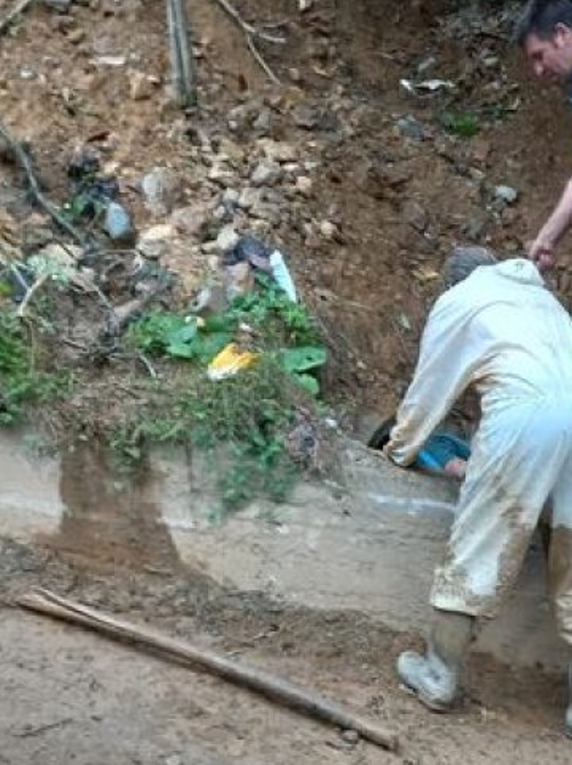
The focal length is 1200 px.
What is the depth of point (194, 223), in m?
5.195
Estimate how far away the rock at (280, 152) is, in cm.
565.2
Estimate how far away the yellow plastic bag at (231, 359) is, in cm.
463.7
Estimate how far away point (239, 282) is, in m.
4.969
